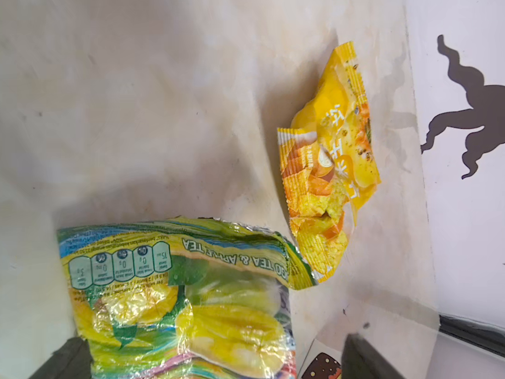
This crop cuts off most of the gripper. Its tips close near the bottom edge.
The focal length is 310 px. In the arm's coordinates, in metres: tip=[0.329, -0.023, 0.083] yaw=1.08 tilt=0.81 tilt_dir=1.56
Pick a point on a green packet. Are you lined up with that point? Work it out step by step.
Green packet: at (178, 287)
Spot straight below the gripper: (126, 295)
Gap right in the picture ≈ 0.020 m
Gap up in the picture ≈ 0.001 m
Picture right, in the arm's axes = (cos(yaw), sin(yaw)) = (cos(1.08), sin(1.08)) = (0.471, 0.882)
Picture up, in the arm's axes = (-sin(yaw), cos(yaw)) = (-0.882, 0.471)
Move = gap right · picture right + gap up · picture up = 0.020 · (0.471, 0.882) + 0.001 · (-0.882, 0.471) = (0.009, 0.018) m
New position = tip + move = (0.329, -0.023) + (0.009, 0.018) = (0.338, -0.005) m
Length of the move = √(0.009² + 0.018²) = 0.02012 m
Lined up (within 0.02 m)? 0.02012 ≥ 0.02, so no
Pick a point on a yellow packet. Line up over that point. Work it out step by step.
Yellow packet: at (328, 165)
Spot straight below the gripper: (126, 295)
Gap right in the picture ≈ 0.131 m
Gap up in the picture ≈ 0.047 m
Picture right, in the arm's axes = (cos(yaw), sin(yaw)) = (cos(1.08), sin(1.08)) = (0.471, 0.882)
Picture up, in the arm's axes = (-sin(yaw), cos(yaw)) = (-0.882, 0.471)
Move = gap right · picture right + gap up · picture up = 0.131 · (0.471, 0.882) + 0.047 · (-0.882, 0.471) = (0.020, 0.138) m
New position = tip + move = (0.329, -0.023) + (0.020, 0.138) = (0.349, 0.115) m
Length of the move = √(0.020² + 0.138²) = 0.139 m
Lined up before moving (within 0.02 m)? 0.139 ≥ 0.02, so no
